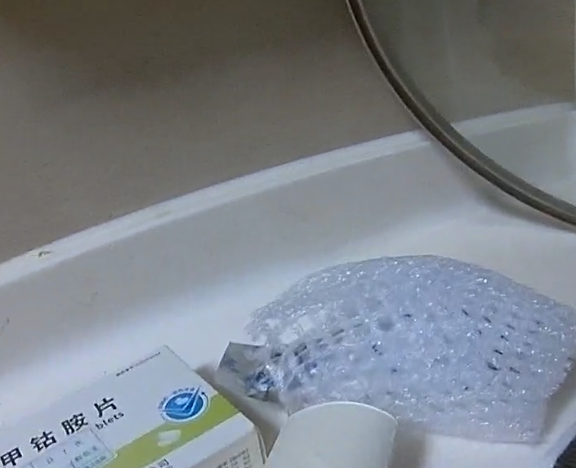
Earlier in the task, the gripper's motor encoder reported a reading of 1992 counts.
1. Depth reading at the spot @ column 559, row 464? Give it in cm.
approximately 18.9 cm
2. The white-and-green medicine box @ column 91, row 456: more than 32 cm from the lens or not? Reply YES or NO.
NO
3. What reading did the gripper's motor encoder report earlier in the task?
The motor encoder reported a reading of 1992 counts.
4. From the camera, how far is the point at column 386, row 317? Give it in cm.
approximately 23.4 cm
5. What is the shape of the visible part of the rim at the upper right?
A curved arc
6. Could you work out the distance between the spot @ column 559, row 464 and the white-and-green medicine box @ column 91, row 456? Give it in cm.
approximately 16.7 cm
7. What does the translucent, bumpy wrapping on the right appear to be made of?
Plastic bubble wrap
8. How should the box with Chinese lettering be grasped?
Gently, to avoid crushing it
